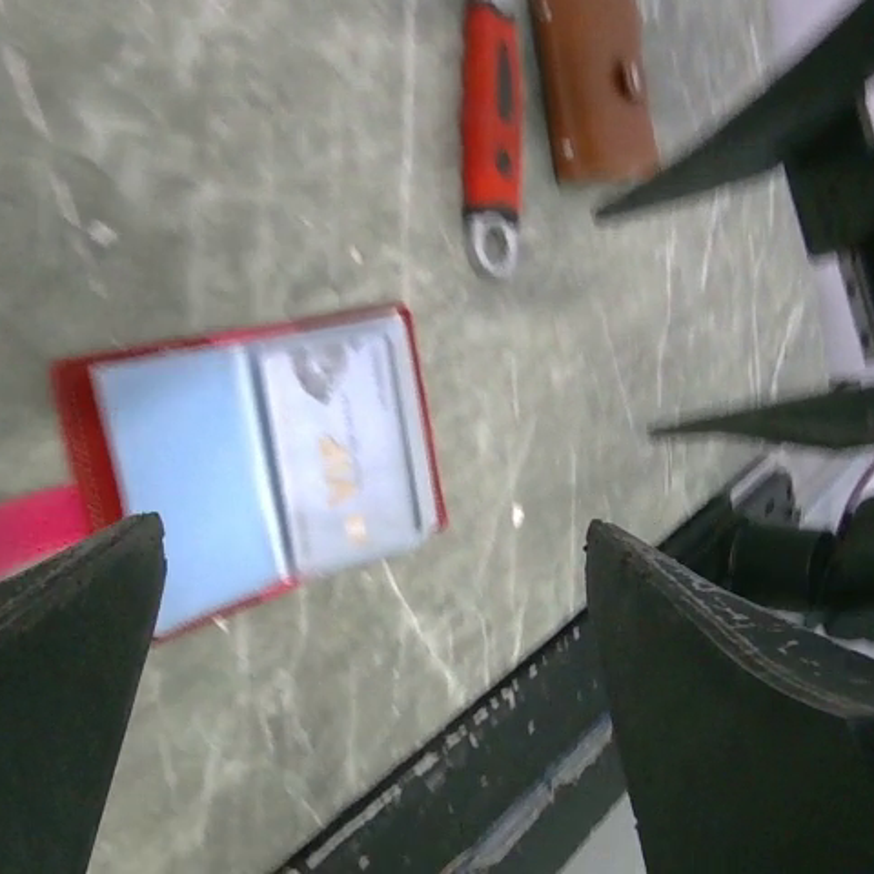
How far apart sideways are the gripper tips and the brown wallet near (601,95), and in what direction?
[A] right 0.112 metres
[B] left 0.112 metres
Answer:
[A]
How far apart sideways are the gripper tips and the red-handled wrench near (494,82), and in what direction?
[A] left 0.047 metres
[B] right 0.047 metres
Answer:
[B]
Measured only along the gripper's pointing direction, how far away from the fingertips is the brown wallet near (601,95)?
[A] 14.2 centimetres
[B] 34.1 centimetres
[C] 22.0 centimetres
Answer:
[B]
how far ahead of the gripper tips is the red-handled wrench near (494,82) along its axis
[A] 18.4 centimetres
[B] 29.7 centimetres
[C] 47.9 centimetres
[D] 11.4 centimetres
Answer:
[B]
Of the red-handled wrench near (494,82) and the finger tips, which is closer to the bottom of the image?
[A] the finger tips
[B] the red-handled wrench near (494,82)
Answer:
[A]
